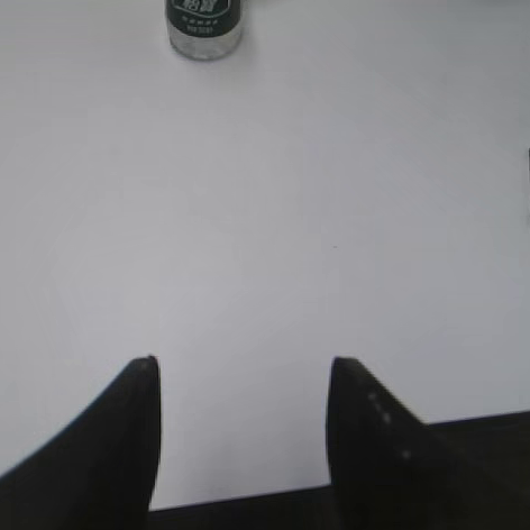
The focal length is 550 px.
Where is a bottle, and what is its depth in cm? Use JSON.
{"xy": [204, 27], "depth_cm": 40.3}
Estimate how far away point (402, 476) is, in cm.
7.5
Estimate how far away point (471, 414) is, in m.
0.32
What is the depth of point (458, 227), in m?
0.38
